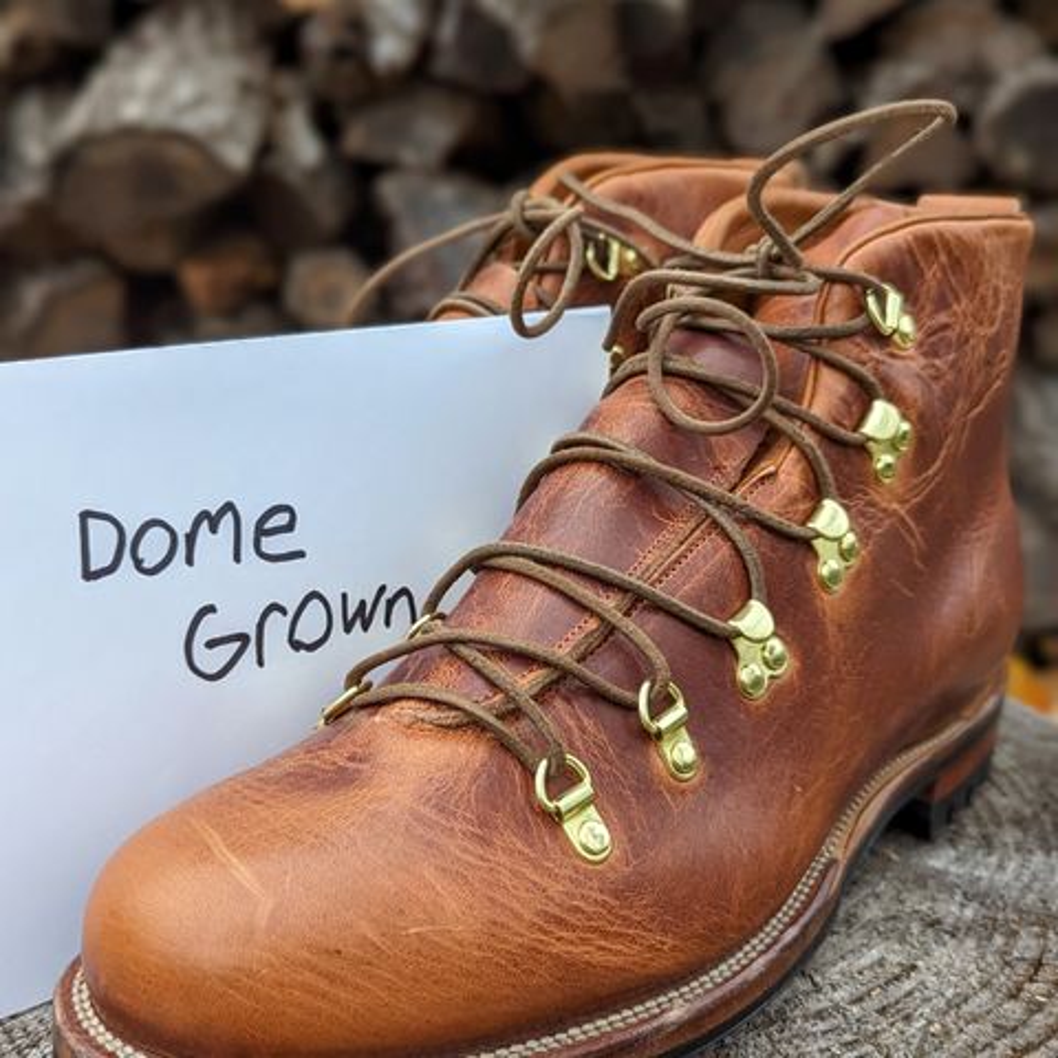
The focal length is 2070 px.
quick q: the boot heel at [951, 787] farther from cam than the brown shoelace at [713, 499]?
Yes.
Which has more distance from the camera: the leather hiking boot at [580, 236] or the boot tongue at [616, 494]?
leather hiking boot
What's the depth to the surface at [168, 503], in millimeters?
523
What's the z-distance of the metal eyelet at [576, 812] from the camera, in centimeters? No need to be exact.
47
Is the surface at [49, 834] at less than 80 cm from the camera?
Yes.
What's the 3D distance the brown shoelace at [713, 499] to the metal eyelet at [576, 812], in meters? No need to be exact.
0.09
